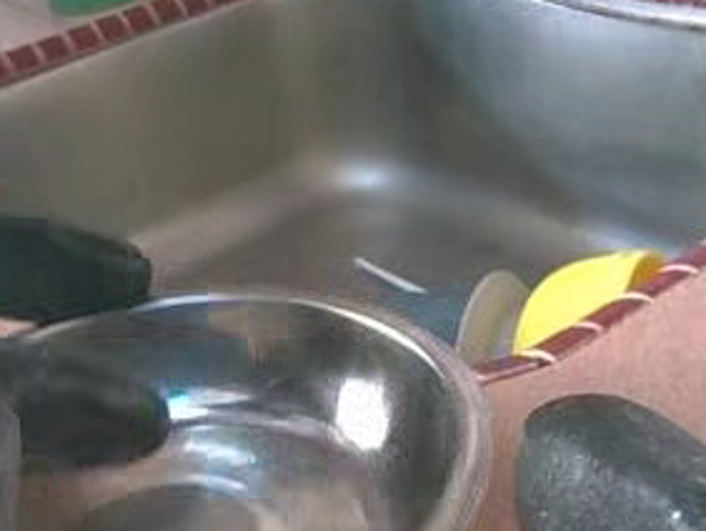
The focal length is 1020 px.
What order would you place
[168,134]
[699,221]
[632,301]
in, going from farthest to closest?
1. [168,134]
2. [699,221]
3. [632,301]

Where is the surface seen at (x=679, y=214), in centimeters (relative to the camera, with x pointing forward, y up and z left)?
(53.8, 2.4, -16.1)

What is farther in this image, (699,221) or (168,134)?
(168,134)

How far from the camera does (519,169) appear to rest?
61.1cm

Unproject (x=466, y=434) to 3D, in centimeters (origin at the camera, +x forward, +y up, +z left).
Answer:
(20.0, -3.3, -2.2)

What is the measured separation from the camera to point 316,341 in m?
0.24

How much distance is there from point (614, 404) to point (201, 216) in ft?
1.89

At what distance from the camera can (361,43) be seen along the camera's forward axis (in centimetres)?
65.7

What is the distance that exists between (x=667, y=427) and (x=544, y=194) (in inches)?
20.70

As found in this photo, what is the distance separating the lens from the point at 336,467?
22.5 cm

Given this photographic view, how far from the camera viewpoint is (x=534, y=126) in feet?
1.94

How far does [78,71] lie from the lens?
58.2 cm

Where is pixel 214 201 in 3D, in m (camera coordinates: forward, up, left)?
(0.661, 0.042, 0.093)

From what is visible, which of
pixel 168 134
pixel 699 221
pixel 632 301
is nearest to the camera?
pixel 632 301

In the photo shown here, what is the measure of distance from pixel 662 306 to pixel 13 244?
17.1cm

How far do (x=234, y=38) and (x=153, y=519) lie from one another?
0.46 m

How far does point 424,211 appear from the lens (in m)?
0.66

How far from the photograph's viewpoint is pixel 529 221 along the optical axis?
0.61m

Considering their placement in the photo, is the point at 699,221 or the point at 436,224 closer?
the point at 699,221

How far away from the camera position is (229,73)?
64.4 centimetres

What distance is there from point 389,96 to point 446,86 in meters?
0.05

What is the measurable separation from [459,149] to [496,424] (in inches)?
16.34
